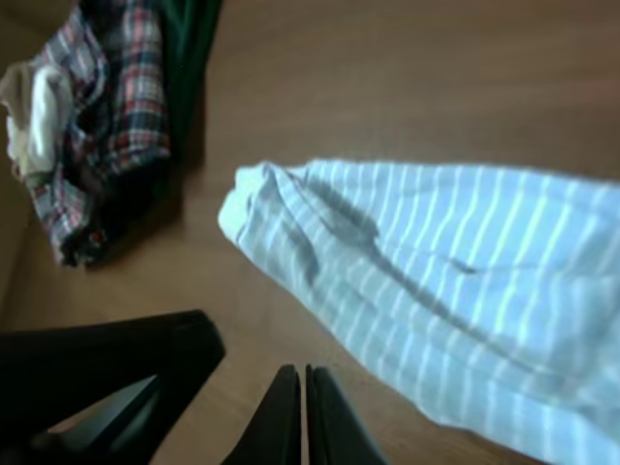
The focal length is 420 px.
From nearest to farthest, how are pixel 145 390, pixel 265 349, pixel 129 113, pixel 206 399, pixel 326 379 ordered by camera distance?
pixel 326 379 < pixel 145 390 < pixel 265 349 < pixel 206 399 < pixel 129 113

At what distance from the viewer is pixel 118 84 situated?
1.279 ft

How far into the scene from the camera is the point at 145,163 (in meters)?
0.381

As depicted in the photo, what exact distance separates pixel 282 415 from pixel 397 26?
0.844 feet

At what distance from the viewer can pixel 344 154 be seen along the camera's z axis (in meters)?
0.266

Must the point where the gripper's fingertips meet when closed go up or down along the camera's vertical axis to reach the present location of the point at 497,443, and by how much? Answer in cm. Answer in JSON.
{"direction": "down", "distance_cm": 5.2}

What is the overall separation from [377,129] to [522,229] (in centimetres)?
10.6

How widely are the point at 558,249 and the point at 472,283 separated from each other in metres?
0.037

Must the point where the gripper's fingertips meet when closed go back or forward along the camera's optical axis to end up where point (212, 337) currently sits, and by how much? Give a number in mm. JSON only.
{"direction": "forward", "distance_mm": 37}

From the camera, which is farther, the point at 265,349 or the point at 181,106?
the point at 181,106

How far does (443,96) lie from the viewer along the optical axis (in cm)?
22.7

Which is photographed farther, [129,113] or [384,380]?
[129,113]

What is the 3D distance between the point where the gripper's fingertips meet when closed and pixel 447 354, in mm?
99

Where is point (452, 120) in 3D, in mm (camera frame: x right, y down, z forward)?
(75, -59, 220)

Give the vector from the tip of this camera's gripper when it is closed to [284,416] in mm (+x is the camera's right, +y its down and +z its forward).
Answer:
(-4, -5, -27)

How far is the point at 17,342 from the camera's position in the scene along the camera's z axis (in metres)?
0.110

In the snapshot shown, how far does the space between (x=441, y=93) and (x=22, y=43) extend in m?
0.775

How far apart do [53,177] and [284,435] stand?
422mm

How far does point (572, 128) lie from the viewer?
179 mm

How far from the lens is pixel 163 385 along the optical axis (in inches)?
4.95

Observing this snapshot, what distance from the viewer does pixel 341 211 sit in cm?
25.5

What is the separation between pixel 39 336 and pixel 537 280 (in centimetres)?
17.6

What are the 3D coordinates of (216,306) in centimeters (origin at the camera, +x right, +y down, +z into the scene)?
(-7.1, 5.6, 31.7)

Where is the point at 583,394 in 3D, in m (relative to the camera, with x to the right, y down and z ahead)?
(0.089, 0.053, 0.135)

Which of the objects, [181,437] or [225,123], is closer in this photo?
[181,437]

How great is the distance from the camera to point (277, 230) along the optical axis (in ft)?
0.786

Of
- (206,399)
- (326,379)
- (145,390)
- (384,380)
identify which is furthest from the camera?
(206,399)
